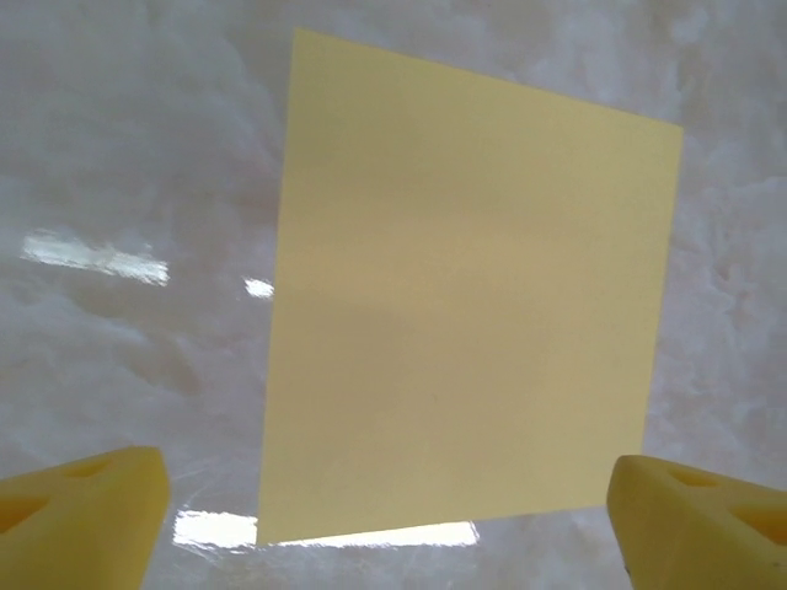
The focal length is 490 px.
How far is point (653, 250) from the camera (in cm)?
23.6
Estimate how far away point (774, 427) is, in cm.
28.3
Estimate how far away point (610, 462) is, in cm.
24.1
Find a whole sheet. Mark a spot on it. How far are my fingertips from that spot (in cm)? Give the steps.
Where the fingertips would meet: pixel (389, 475), depth ≈ 9.4 cm
Whole sheet: pixel (474, 320), depth ≈ 20.5 cm
Forward = object depth - fingertip depth = 20.5 - 9.4 = 11.1 cm
Right of the fingertips ≈ 3.7 cm
Down from the fingertips ≈ -2.5 cm
Total distance = sqrt(forward^2 + right^2 + down^2) = sqrt(11.1^2 + 3.7^2 + (-2.5)^2) = 12.0 cm
